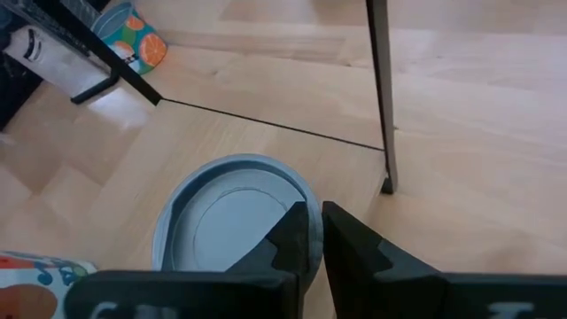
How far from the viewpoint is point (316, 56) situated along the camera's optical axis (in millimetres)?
268

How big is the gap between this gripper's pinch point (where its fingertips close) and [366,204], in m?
0.045

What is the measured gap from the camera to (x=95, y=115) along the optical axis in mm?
364

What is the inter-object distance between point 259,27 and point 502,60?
233 mm

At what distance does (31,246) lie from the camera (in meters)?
0.293

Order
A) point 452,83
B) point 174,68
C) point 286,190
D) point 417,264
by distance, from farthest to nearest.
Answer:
point 174,68 → point 452,83 → point 286,190 → point 417,264

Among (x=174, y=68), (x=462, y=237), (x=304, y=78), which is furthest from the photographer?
(x=174, y=68)

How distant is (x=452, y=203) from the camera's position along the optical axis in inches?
6.75

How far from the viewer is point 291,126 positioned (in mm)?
242

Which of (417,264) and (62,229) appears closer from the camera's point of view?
(417,264)

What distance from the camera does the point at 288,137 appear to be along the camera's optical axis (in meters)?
0.179

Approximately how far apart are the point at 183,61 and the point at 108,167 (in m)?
0.149

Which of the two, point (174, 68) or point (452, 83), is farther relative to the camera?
point (174, 68)

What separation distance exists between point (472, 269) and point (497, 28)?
0.178 metres

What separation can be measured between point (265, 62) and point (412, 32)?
0.137m

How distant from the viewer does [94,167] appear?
31.5 centimetres

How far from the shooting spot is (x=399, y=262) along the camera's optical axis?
0.203ft

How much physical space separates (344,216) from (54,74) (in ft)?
1.398

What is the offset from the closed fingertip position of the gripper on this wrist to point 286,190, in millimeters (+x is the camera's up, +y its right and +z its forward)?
(7, -10, 11)

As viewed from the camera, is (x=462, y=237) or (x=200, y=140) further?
(x=200, y=140)

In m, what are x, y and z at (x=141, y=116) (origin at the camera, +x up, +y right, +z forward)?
(0.053, -0.166, 0.326)

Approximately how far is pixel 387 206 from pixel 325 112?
0.304ft

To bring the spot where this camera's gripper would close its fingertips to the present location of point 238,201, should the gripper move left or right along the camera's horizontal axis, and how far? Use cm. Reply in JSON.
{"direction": "left", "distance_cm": 3.0}

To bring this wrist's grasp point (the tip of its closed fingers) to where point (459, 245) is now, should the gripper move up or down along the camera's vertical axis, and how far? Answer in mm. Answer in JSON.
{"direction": "down", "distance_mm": 27}

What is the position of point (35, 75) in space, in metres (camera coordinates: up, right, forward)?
(0.143, -0.410, 0.465)

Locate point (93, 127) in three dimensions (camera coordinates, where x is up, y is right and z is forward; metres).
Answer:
(0.044, -0.239, 0.353)

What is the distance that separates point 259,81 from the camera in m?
0.280
